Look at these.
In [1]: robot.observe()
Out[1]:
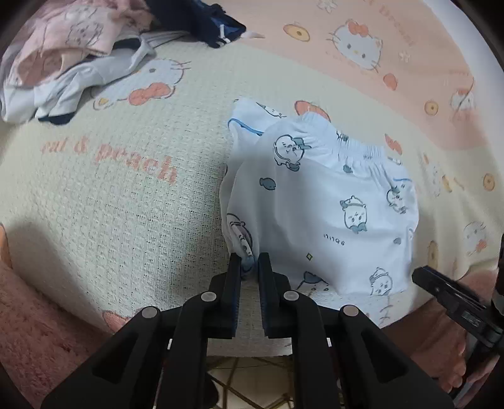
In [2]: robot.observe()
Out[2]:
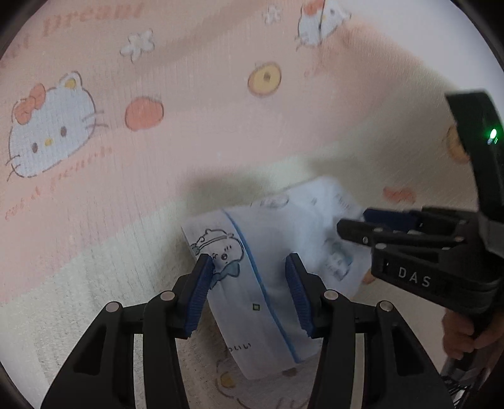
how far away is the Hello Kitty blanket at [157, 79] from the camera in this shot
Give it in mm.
219 mm
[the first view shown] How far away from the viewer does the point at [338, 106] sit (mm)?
239 mm
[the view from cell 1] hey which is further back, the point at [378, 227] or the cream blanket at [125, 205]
The point at [378, 227]
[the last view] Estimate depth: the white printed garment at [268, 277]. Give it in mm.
127 mm
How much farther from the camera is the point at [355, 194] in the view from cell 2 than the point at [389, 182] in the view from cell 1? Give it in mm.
71 mm
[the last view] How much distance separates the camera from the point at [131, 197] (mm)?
186 mm
